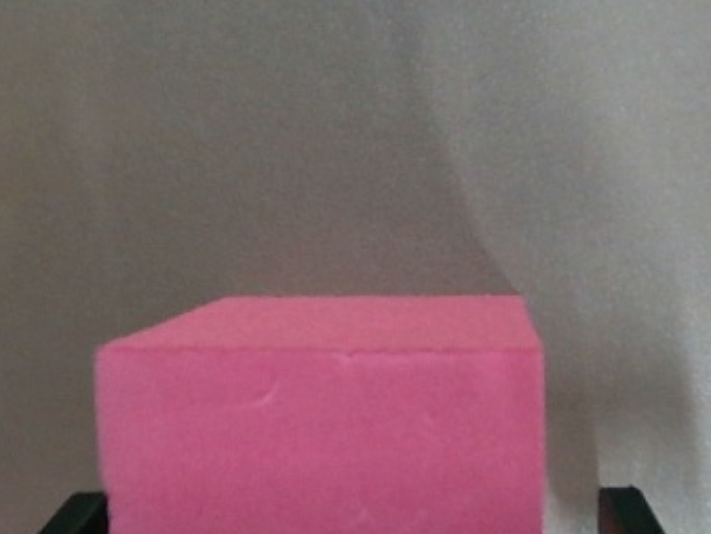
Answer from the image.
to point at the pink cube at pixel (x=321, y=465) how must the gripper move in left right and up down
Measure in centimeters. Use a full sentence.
Lining up the fingers on the pink cube at pixel (x=321, y=465) means moving them 0.2 centimeters to the left and 3.1 centimeters up.
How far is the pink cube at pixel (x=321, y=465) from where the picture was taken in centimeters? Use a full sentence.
The depth of the pink cube at pixel (x=321, y=465) is 10.9 centimeters.
